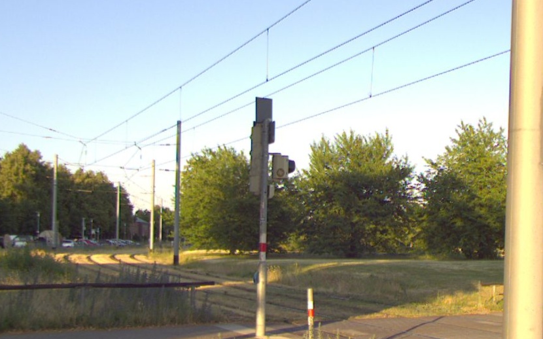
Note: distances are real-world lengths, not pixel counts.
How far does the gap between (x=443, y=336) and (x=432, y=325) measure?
1266mm

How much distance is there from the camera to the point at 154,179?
6300 cm

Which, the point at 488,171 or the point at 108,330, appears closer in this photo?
the point at 108,330

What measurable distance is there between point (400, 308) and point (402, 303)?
1143mm

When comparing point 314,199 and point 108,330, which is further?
point 314,199

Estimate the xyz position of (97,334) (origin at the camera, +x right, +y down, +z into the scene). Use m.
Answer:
(-2.70, 2.48, 10.15)

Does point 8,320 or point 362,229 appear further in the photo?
point 362,229

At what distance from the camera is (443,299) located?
720 inches

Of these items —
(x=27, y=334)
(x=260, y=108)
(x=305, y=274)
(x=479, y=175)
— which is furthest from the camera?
(x=479, y=175)

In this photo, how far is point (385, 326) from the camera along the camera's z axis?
1223cm

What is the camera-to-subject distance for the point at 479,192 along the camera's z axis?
44.3m

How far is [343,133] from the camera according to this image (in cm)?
4895

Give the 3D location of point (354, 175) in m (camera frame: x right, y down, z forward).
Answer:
(6.12, 0.44, 47.43)

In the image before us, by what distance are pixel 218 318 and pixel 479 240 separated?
35.4 m

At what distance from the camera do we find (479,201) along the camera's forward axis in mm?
43953

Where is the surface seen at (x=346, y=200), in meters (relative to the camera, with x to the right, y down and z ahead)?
(5.60, 2.20, 48.01)

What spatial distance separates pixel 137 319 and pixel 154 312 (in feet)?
1.14

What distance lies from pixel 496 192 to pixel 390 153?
9856 mm

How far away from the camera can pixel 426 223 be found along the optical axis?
47.2 meters

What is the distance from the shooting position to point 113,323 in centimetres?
1138

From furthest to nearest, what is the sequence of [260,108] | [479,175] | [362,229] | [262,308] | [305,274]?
1. [362,229]
2. [479,175]
3. [305,274]
4. [262,308]
5. [260,108]

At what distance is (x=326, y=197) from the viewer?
48.7 meters

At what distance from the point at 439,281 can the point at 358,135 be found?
2818 cm
